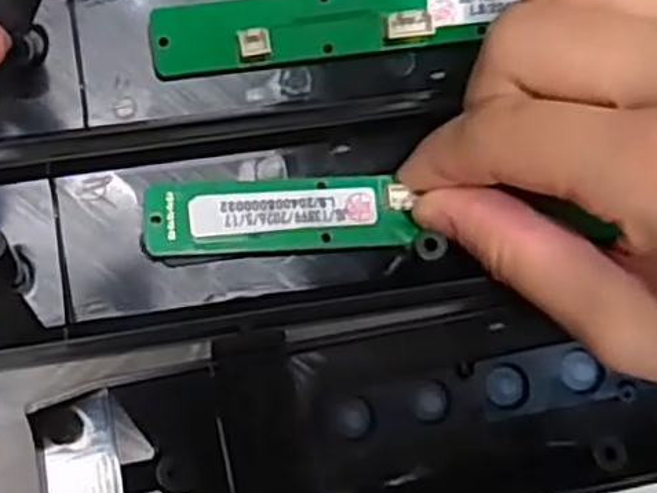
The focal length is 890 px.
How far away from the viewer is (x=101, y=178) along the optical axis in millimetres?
236

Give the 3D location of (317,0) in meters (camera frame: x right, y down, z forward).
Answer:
(-0.003, -0.067, 0.241)

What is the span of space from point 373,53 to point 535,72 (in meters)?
0.060

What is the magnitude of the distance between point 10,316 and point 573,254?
0.461 feet

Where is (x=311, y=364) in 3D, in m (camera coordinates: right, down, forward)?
(-0.005, 0.032, 0.247)

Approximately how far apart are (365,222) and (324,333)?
0.033m

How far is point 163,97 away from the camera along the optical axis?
9.51 inches

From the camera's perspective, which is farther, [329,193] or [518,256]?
[329,193]

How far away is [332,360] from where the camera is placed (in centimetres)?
24.8

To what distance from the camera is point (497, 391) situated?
258mm

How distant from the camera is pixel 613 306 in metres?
0.205

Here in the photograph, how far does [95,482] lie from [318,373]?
0.215 ft

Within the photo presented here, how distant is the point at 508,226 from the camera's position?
221mm

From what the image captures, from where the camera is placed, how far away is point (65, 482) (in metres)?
0.229

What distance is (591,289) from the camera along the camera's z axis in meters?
0.209

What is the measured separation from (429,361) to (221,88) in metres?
0.094

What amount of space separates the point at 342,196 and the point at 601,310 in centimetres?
7.1

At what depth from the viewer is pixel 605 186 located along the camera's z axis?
0.601 feet

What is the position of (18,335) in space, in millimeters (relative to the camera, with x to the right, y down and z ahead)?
(-82, 23, 229)

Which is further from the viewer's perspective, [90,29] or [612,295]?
[90,29]

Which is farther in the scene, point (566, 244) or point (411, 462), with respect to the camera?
point (411, 462)
